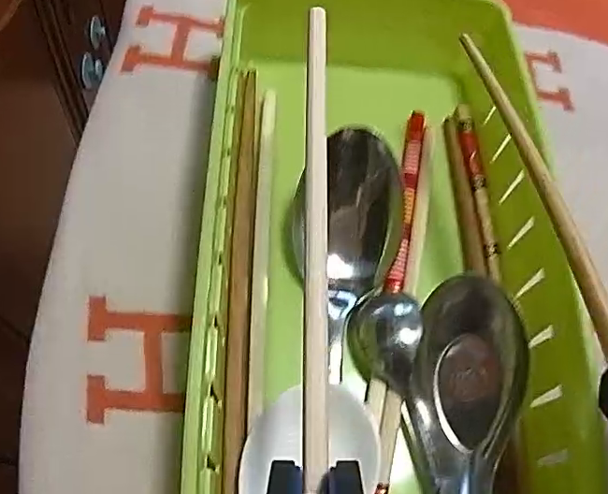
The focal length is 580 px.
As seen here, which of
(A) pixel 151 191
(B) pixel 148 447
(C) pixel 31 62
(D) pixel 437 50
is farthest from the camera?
(C) pixel 31 62

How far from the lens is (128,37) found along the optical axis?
9.85 inches

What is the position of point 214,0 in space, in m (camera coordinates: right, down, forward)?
(-0.045, -0.125, 0.270)

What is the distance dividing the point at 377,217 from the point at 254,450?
0.09 m

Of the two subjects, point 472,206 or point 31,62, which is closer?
point 472,206

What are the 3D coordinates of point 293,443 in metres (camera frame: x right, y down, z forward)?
(-0.003, 0.058, 0.164)

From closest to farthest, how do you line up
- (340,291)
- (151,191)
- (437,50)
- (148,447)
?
1. (148,447)
2. (340,291)
3. (151,191)
4. (437,50)

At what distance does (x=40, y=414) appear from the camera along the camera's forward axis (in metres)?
0.17

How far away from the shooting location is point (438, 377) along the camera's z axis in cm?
16.9

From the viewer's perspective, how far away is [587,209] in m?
0.24

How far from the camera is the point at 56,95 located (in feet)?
1.51

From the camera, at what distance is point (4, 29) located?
0.34 metres

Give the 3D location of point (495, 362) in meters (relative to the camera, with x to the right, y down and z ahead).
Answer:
(0.056, 0.033, 0.159)

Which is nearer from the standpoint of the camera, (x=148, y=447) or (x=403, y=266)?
(x=148, y=447)

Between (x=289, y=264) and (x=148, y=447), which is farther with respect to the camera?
(x=289, y=264)

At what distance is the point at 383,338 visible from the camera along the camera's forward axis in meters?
0.19

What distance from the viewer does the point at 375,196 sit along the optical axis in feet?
0.65

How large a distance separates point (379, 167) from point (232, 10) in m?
0.08

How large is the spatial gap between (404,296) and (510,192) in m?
0.06

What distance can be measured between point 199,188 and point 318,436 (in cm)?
12.6

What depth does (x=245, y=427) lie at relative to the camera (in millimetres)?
176

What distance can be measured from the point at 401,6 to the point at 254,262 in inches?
5.08

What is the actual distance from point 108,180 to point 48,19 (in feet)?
0.97
